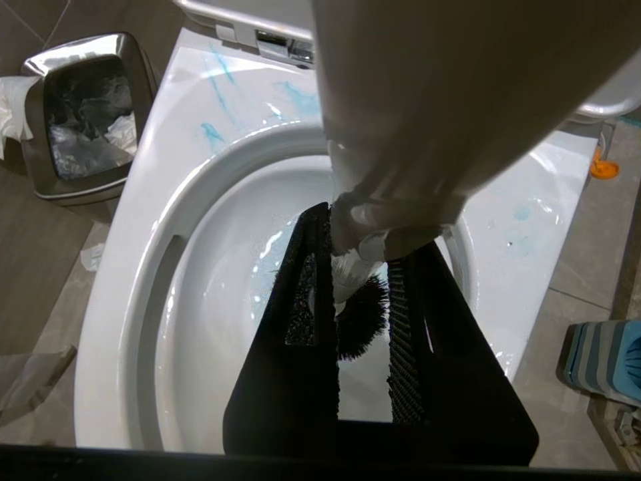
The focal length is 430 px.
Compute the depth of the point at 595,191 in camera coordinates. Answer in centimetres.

80.4 cm

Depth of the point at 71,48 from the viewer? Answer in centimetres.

58.3 cm

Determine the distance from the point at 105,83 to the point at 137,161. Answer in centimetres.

31.1 cm

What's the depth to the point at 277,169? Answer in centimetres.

46.4 cm

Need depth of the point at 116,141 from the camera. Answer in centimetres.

65.8 cm

